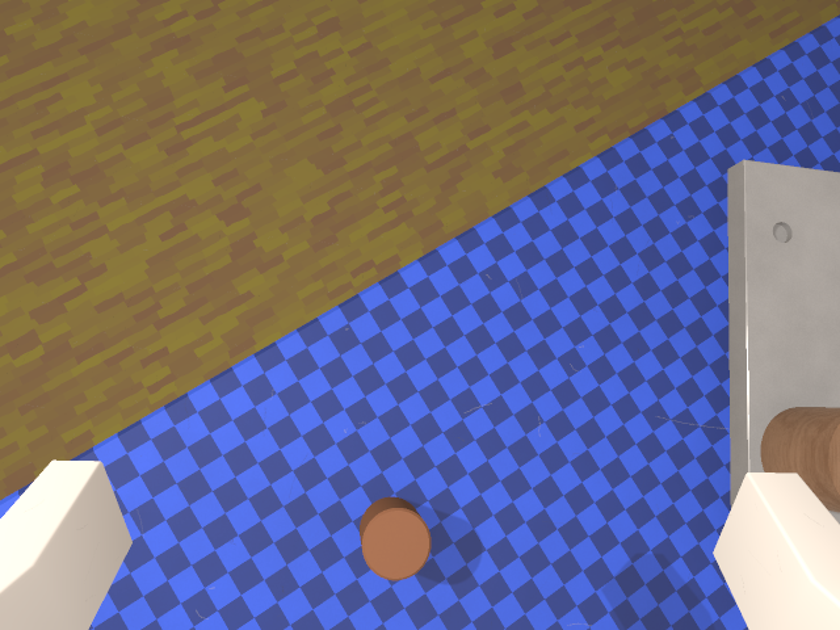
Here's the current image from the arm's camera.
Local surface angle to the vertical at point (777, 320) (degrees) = 90
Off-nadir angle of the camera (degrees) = 11
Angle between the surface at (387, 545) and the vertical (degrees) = 90
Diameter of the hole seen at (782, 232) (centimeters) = 1.1
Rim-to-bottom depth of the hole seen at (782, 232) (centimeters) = 0.4
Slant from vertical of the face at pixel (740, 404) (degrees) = 1
